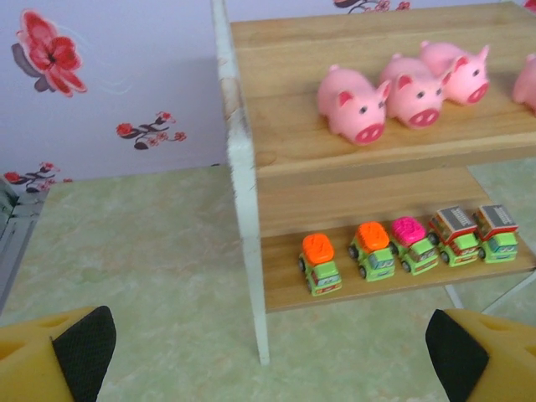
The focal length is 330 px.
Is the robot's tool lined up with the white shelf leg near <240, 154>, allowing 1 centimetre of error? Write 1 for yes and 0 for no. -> 0
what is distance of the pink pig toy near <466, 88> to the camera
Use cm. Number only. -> 19.6
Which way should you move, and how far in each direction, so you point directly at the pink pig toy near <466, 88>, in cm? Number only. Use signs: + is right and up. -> [11.5, 3.6]
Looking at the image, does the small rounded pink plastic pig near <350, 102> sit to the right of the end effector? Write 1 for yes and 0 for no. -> 1
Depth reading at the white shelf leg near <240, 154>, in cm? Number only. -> 15.2
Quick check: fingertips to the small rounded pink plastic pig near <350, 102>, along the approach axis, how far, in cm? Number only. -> 10.6
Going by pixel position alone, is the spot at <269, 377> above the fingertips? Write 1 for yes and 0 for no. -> 0
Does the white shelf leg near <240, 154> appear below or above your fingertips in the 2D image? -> above
